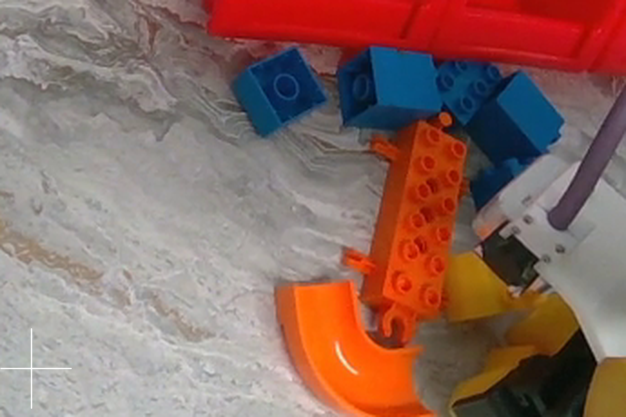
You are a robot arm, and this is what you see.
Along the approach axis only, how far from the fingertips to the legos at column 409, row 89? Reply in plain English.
Roughly 26.0 cm.
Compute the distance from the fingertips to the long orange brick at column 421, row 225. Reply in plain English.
26.7 cm away.
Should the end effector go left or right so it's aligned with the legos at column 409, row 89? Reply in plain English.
Right, that's it.
